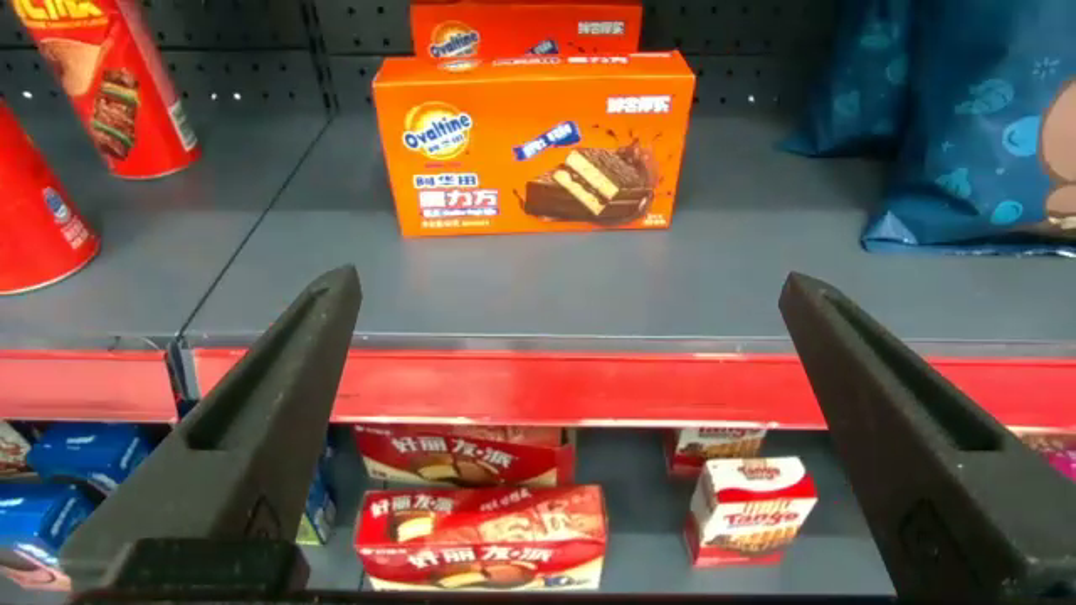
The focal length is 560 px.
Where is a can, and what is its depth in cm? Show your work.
Pixel: (91, 34)
Edges: (72, 100), (156, 51)
Span in pixels = sqrt((156 - 72)^2 + (100 - 51)^2) = 97 px
Real span ≈ 6.6 cm
Depth = focal length * real span / span in pixels = 560 * 6.6 / 97 = 38.1 cm
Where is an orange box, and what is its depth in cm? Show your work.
Pixel: (532, 142)
Edges: (383, 147), (682, 141)
Span in pixels = sqrt((682 - 383)^2 + (147 - 141)^2) = 299 px
Real span ≈ 18.1 cm
Depth = focal length * real span / span in pixels = 560 * 18.1 / 299 = 33.9 cm
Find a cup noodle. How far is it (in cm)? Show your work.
Pixel: (757, 496)
Edges: (689, 513), (808, 509)
Span in pixels = sqrt((808 - 689)^2 + (513 - 509)^2) = 119 px
Real span ≈ 11.5 cm
Depth = focal length * real span / span in pixels = 560 * 11.5 / 119 = 54.1 cm
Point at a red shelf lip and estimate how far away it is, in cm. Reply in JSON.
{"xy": [64, 385], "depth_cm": 30.1}
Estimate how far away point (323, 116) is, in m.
0.512
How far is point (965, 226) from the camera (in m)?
0.332
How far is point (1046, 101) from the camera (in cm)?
29.8
